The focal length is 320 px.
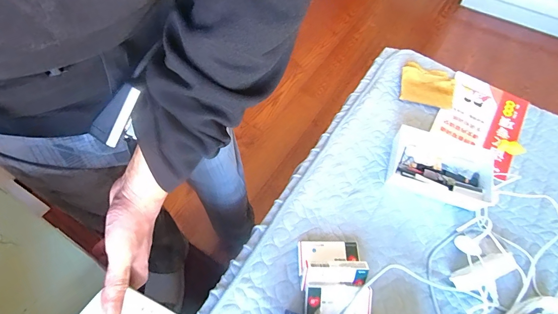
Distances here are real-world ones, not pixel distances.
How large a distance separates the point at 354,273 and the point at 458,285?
0.745ft

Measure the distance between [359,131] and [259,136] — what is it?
0.644 meters

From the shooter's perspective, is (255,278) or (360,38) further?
(360,38)

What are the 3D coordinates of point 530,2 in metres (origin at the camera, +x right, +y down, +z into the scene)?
(1.313, -0.805, 1.692)

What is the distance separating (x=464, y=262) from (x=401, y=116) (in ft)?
1.283

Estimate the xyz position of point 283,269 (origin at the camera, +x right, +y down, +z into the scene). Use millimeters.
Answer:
(10, 227, 655)

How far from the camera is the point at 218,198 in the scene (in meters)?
0.826

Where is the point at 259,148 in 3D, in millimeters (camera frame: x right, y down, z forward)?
(-84, -35, 1393)

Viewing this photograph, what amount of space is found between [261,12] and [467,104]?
33.27 inches

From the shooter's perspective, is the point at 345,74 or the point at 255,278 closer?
the point at 255,278

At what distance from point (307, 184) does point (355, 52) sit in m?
1.162

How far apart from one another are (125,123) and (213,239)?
2.954 feet

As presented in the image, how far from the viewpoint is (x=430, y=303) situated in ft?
2.141

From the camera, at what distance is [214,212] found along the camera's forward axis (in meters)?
0.980

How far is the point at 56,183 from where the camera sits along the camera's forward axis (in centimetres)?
53.7

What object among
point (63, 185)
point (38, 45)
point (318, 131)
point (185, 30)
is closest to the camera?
point (38, 45)

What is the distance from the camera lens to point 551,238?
0.732 metres

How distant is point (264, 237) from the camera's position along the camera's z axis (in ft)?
2.217

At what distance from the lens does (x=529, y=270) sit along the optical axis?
0.684 m

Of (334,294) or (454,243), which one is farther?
(454,243)

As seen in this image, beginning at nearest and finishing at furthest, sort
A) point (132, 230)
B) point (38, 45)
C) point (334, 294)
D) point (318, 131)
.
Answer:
1. point (38, 45)
2. point (132, 230)
3. point (334, 294)
4. point (318, 131)

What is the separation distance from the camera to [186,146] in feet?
1.033

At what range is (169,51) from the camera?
0.292 meters
